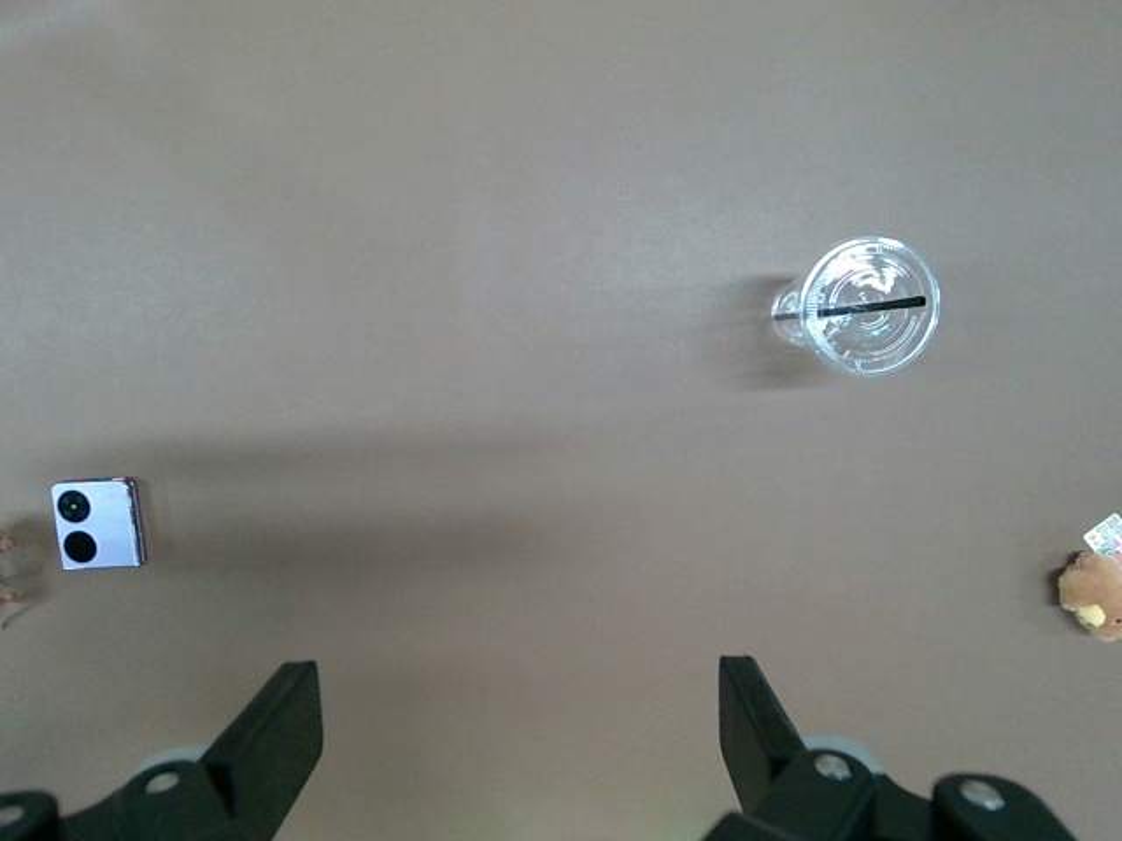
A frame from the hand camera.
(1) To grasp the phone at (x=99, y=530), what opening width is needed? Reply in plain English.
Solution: The estimated width of the phone at (x=99, y=530) is 8.0 cm.
